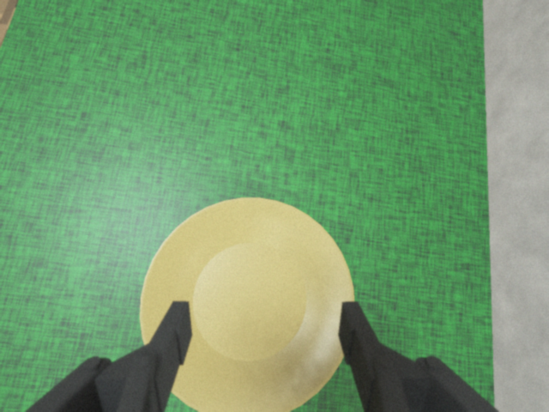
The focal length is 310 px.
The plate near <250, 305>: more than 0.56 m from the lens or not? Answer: Nope
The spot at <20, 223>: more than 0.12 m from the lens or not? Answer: Yep
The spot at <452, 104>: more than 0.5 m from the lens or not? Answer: Nope
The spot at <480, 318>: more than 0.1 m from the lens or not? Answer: Yep
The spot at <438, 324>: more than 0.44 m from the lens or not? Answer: Nope
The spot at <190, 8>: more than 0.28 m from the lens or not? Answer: Yep
